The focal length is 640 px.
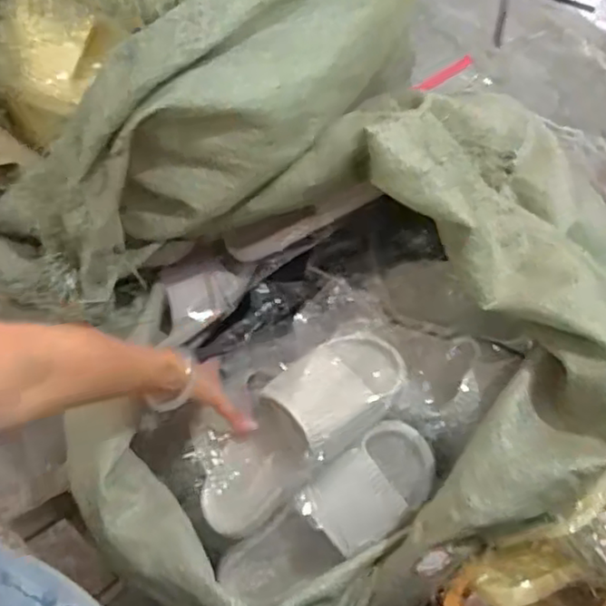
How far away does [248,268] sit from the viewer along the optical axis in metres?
0.794

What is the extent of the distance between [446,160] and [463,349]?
0.201m

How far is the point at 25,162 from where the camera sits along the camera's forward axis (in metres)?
0.718

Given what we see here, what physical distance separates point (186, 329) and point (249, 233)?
5.65 inches

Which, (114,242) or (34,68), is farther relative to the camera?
(114,242)

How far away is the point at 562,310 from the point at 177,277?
0.458m

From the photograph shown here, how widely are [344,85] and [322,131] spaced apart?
56 mm

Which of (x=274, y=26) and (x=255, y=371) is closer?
(x=274, y=26)

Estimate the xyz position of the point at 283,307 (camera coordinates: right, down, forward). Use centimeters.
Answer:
(-2.5, 0.6, 82.7)

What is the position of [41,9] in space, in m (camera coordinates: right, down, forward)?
(-0.245, -0.275, 0.596)

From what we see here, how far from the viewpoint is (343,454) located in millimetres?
651

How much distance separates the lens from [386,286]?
0.731 meters

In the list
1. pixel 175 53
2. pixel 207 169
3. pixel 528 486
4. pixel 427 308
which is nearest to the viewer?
pixel 528 486

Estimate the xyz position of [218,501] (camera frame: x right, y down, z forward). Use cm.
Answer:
(-9.1, 21.2, 68.0)

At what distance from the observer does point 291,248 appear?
0.761 m

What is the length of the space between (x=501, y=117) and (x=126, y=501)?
0.632 metres

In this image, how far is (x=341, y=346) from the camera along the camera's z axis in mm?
686

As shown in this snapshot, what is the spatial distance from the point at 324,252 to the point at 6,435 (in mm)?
707

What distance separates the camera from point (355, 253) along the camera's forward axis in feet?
2.427

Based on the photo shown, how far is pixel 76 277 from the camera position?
714 mm

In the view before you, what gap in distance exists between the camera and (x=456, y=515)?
0.550 metres

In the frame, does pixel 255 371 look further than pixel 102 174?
Yes

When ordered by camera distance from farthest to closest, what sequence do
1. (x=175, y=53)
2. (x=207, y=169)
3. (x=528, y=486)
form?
1. (x=207, y=169)
2. (x=175, y=53)
3. (x=528, y=486)
